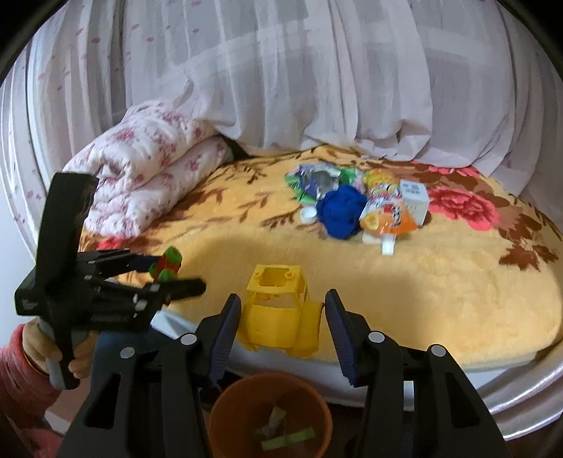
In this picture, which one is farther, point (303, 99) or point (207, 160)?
point (207, 160)

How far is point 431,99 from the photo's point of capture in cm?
42.3

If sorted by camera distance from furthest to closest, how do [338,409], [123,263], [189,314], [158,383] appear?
[338,409]
[189,314]
[123,263]
[158,383]

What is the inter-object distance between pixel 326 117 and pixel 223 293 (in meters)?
0.616

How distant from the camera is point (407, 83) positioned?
440 mm

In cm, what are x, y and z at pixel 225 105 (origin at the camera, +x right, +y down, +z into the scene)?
(-19.0, -42.1, 63.5)

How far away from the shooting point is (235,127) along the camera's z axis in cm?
67.5

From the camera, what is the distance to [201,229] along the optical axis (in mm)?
413

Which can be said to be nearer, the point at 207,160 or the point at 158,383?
the point at 158,383

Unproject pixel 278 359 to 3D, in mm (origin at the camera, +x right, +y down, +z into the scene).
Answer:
(-5, 227, 330)

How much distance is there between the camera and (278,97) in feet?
1.981

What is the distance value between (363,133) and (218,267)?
59.3cm

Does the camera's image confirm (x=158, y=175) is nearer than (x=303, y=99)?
Yes

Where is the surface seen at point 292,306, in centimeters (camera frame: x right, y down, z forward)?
(0.6, 3.9, 10.5)

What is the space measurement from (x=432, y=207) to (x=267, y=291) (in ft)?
1.390

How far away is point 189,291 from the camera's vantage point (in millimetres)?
160

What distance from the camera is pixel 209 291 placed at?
270 millimetres

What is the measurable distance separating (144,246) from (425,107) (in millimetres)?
804

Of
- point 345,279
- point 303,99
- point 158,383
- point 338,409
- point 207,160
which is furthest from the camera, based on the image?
point 207,160

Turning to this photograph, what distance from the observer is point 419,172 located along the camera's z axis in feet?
1.673

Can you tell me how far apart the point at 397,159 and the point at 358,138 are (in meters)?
0.143

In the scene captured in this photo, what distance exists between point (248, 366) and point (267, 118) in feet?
2.435

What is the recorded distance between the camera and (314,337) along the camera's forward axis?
9.8cm
